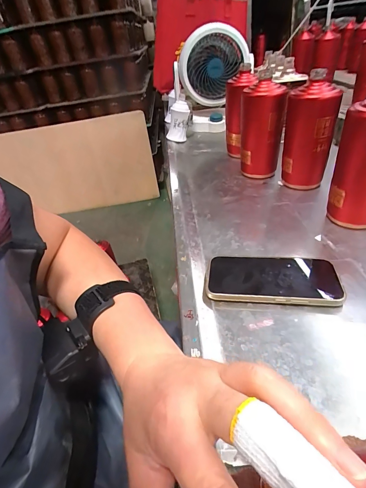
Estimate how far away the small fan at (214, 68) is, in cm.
83.7
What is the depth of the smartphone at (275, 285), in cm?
35.6
